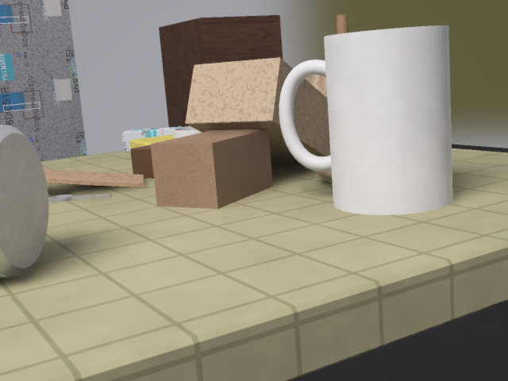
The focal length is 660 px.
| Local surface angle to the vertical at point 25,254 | 0 deg |
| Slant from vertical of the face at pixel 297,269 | 90 deg |
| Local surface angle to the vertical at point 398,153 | 0 deg |
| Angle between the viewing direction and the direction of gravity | 79 deg |
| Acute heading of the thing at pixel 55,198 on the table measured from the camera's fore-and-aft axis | 88 deg |
